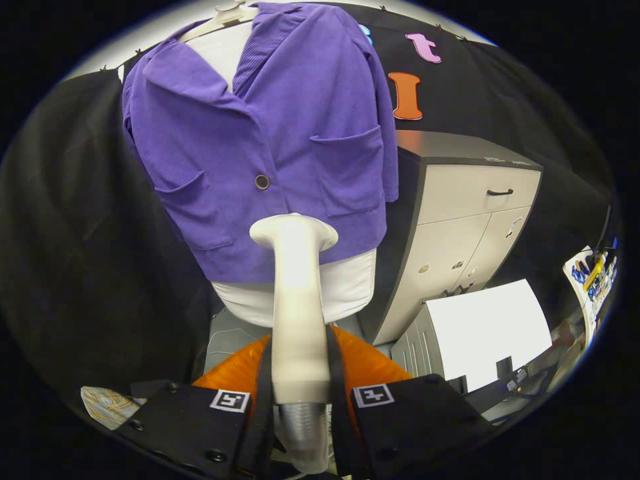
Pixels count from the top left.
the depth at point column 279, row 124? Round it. Along the camera's viewing axis, point column 279, row 124 is 10 inches out.
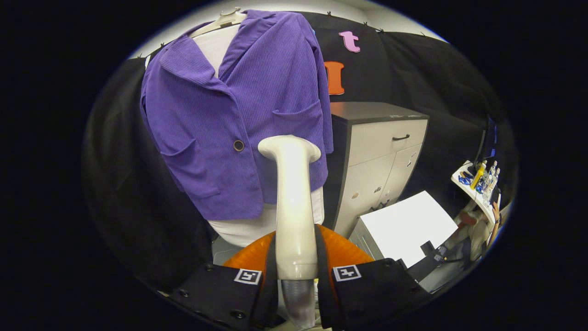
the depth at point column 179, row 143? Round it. Along the camera's viewing axis, point column 179, row 143 is 9 inches out.
